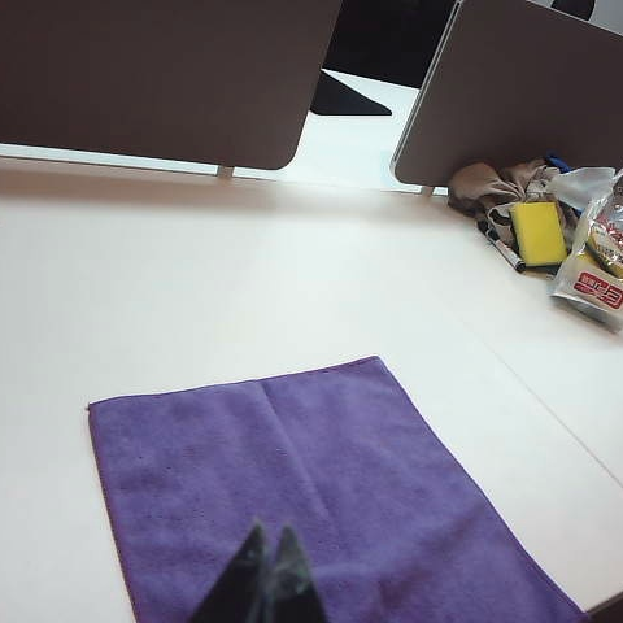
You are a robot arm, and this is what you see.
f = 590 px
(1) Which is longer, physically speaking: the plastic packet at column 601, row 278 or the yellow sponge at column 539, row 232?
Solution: the plastic packet
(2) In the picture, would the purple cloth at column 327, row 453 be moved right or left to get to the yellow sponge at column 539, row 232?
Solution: right
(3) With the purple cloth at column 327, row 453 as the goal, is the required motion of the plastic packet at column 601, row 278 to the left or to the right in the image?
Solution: left
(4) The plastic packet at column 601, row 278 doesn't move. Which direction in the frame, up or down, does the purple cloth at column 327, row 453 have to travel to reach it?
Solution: up
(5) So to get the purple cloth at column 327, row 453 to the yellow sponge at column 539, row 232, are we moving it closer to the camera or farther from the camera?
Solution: farther
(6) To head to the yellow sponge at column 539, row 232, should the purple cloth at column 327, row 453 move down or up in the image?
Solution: up
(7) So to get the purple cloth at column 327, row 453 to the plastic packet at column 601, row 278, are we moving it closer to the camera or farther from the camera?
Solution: farther
